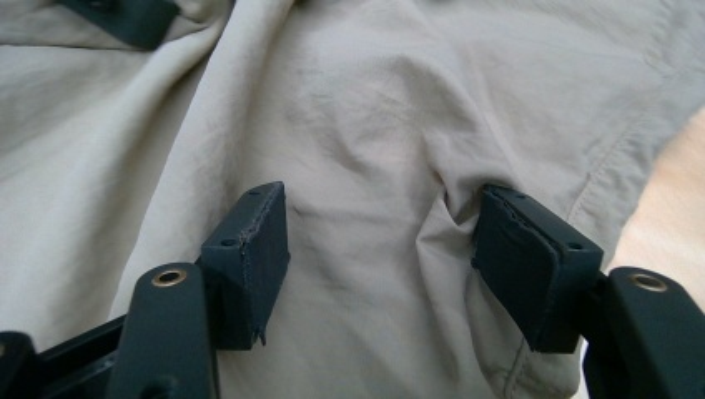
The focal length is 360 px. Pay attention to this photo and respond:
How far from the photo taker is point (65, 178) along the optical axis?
0.115m

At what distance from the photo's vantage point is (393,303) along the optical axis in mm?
97

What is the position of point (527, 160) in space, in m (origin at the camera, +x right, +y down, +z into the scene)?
(0.054, -0.012, 0.110)

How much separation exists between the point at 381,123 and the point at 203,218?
0.203 ft

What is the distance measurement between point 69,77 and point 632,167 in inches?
7.56

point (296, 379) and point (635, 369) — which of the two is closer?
point (635, 369)

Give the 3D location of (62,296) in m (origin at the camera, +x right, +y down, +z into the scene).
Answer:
(-0.078, 0.026, 0.096)

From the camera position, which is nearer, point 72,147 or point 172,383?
point 172,383

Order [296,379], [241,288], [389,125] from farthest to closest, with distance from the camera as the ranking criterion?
[389,125]
[296,379]
[241,288]

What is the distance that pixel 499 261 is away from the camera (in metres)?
0.086

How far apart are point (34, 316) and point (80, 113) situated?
73 millimetres

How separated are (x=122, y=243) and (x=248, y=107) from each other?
0.060m

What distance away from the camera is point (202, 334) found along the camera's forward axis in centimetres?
5.3

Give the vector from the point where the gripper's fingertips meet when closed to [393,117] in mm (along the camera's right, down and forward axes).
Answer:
(5, -34, 7)

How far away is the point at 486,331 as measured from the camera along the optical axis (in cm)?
9.0

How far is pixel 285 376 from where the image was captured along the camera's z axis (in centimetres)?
9.8

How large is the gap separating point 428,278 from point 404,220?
0.018 meters

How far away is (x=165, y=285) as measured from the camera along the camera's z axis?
0.209ft

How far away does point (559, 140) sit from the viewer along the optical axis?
0.371 feet

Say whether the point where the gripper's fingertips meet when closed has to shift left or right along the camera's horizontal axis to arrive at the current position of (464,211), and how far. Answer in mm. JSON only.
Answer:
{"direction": "right", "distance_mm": 23}

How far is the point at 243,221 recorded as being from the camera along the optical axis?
79 millimetres

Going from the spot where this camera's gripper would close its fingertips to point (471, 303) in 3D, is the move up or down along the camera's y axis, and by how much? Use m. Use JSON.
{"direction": "down", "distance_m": 0.021}

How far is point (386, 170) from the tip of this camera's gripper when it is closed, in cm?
1.6

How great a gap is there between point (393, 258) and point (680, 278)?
0.278 feet

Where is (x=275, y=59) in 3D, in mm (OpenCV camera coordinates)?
(-30, -55, 141)

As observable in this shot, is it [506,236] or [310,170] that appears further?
[310,170]

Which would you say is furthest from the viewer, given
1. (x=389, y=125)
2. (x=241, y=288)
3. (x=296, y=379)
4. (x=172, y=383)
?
(x=389, y=125)
